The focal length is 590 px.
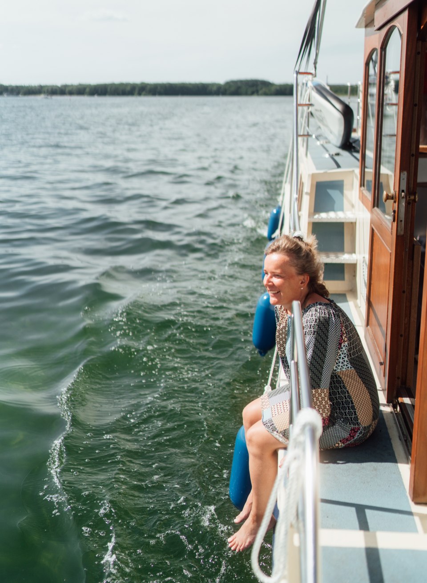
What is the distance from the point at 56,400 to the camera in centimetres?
577

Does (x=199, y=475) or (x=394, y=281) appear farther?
(x=199, y=475)

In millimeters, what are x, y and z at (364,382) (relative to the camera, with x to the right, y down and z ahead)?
(726, 440, 2842)

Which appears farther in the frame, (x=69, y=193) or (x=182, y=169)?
(x=182, y=169)

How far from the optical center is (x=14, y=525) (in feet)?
13.4

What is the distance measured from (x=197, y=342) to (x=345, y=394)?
4.18 metres

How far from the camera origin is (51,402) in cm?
575

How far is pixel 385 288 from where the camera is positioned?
354 cm

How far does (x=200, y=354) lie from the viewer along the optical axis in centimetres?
659

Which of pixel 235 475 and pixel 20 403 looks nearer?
pixel 235 475

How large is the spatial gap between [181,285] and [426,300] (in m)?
6.78

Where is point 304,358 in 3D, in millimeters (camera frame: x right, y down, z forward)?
(342, 251, 2203)

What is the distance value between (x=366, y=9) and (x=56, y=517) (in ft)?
13.2

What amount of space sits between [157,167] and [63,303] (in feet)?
50.0

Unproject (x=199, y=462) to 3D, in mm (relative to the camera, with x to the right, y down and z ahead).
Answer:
(-110, 1345, 4629)

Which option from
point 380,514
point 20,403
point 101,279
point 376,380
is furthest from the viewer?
point 101,279

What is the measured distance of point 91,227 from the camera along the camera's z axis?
1265 cm

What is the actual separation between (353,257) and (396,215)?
2.29 metres

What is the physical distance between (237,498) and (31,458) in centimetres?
209

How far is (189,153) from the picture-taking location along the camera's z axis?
2736cm

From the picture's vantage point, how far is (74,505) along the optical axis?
13.8ft

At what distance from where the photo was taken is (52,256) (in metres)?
10.5

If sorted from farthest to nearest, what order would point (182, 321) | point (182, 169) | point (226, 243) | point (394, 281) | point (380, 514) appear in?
point (182, 169) > point (226, 243) > point (182, 321) > point (394, 281) > point (380, 514)
